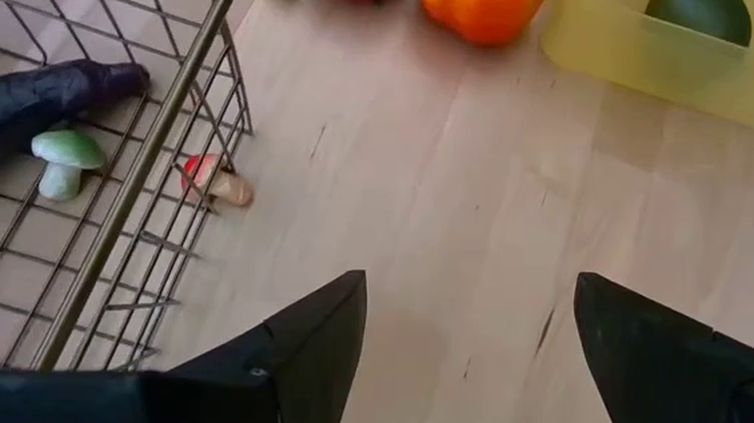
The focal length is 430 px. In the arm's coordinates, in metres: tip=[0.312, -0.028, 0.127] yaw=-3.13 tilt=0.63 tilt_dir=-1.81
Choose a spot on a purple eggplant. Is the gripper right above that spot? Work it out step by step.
Purple eggplant: at (38, 98)
Spot straight below the gripper: (395, 314)
Offset right in the image ≈ -0.182 m
Offset up in the image ≈ 0.100 m
Image right, in the arm's axes = (cos(yaw), sin(yaw)) = (cos(-3.13), sin(-3.13)) = (-1.000, -0.012)
Image up, in the arm's axes = (-sin(yaw), cos(yaw)) = (0.012, -1.000)
Move = offset right × image right + offset up × image up = -0.182 × (-1.000, -0.012) + 0.100 × (0.012, -1.000) = (0.183, -0.098) m
Target = tip + move = (0.312, -0.028) + (0.183, -0.098) = (0.495, -0.126) m
Length of the move = √(0.183² + (-0.098)²) = 0.208 m
Lined up (within 0.02 m)? 0.208 ≥ 0.02, so no
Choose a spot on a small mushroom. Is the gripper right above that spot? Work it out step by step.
Small mushroom: at (67, 150)
Spot straight below the gripper: (395, 314)
Offset right in the image ≈ -0.167 m
Offset up in the image ≈ 0.077 m
Image right, in the arm's axes = (cos(yaw), sin(yaw)) = (cos(-3.13), sin(-3.13)) = (-1.000, -0.012)
Image up, in the arm's axes = (-sin(yaw), cos(yaw)) = (0.012, -1.000)
Move = offset right × image right + offset up × image up = -0.167 × (-1.000, -0.012) + 0.077 × (0.012, -1.000) = (0.168, -0.075) m
Target = tip + move = (0.312, -0.028) + (0.168, -0.075) = (0.480, -0.103) m
Length of the move = √(0.168² + (-0.075)²) = 0.184 m
Lined up (within 0.02 m)? 0.184 ≥ 0.02, so no
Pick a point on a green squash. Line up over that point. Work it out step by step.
Green squash: at (697, 0)
Spot straight below the gripper: (395, 314)
Offset right in the image ≈ 0.182 m
Offset up in the image ≈ 0.191 m
Image right, in the arm's axes = (cos(yaw), sin(yaw)) = (cos(-3.13), sin(-3.13)) = (-1.000, -0.012)
Image up, in the arm's axes = (-sin(yaw), cos(yaw)) = (0.012, -1.000)
Move = offset right × image right + offset up × image up = 0.182 × (-1.000, -0.012) + 0.191 × (0.012, -1.000) = (-0.180, -0.193) m
Target = tip + move = (0.312, -0.028) + (-0.180, -0.193) = (0.132, -0.221) m
Length of the move = √((-0.180)² + (-0.193)²) = 0.264 m
Lined up before the move (within 0.02 m)? 0.264 ≥ 0.02, so no
